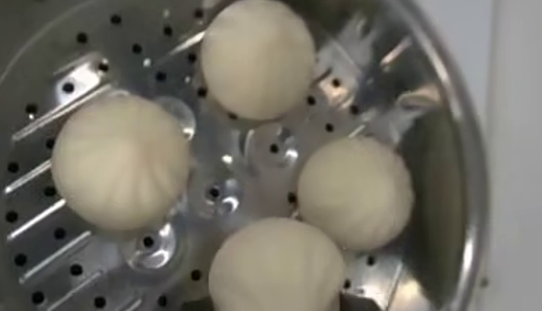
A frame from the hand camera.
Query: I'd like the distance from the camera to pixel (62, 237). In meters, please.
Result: 0.257 meters
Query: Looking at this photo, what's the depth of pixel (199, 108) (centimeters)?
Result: 29.8 centimeters
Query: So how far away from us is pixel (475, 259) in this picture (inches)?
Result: 9.8 inches
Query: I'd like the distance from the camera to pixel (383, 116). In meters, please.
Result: 0.314 meters
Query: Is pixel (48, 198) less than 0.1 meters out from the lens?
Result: no
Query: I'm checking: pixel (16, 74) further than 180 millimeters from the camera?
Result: yes
